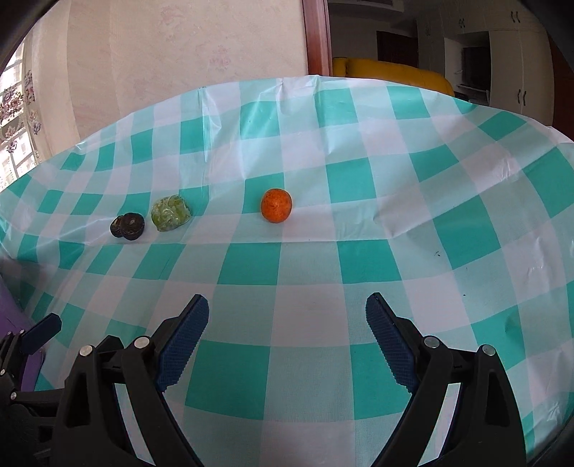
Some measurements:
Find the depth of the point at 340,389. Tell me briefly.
I'd estimate 0.118m.
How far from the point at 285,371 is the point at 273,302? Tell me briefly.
~0.060m
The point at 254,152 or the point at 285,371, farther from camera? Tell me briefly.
The point at 254,152 sits farther back.
